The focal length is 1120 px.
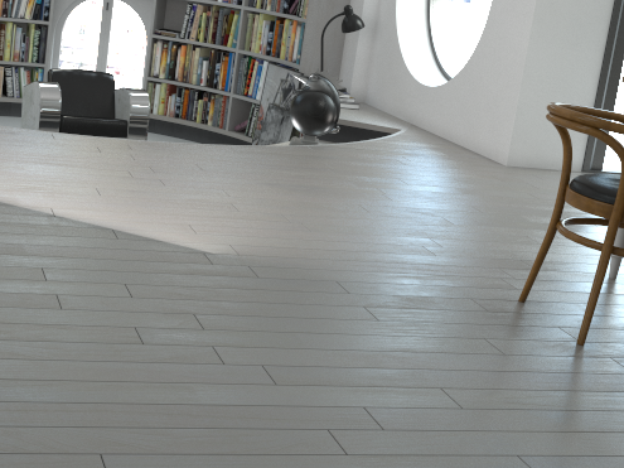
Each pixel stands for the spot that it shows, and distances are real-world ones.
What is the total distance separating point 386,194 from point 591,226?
38.7 inches

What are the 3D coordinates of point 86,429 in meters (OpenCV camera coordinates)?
(-0.51, 0.45, 2.55)

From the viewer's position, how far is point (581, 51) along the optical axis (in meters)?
6.89

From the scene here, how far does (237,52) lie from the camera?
9.69 meters

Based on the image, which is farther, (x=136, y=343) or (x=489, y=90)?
(x=489, y=90)

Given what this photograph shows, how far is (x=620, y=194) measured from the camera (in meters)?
3.65

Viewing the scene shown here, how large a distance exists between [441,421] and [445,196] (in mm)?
2929

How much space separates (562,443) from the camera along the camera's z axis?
9.62 feet

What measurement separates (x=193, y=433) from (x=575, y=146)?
16.2ft

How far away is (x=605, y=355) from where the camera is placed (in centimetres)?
368

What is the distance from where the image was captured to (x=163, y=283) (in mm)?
3675

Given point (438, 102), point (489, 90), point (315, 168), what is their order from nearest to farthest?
point (315, 168) < point (489, 90) < point (438, 102)

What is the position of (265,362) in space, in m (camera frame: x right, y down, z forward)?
(-0.13, 0.35, 3.13)

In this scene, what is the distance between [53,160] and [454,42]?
19184 mm

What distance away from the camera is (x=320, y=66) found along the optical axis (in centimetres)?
851

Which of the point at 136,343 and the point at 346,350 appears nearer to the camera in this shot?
the point at 136,343

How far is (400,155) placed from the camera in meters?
6.76

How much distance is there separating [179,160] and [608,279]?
2.19m

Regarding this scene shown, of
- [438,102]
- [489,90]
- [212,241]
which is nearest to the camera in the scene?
[212,241]

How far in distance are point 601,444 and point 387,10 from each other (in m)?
6.08

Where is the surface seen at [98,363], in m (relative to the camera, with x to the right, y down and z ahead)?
(-0.56, 0.34, 2.93)

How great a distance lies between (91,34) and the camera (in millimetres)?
33870

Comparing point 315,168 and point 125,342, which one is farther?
point 315,168
